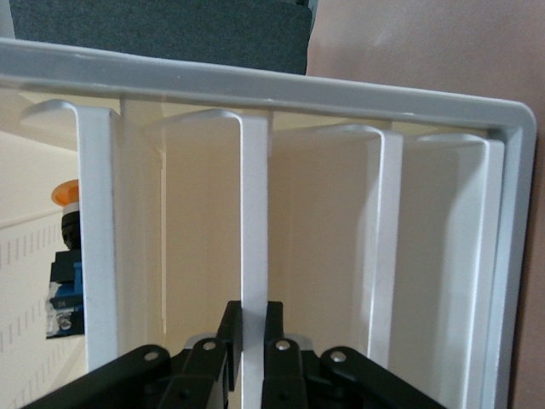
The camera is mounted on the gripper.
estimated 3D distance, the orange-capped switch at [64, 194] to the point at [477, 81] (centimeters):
26.3
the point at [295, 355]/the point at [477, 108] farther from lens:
point at [477, 108]
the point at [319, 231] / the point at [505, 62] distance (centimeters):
16.5
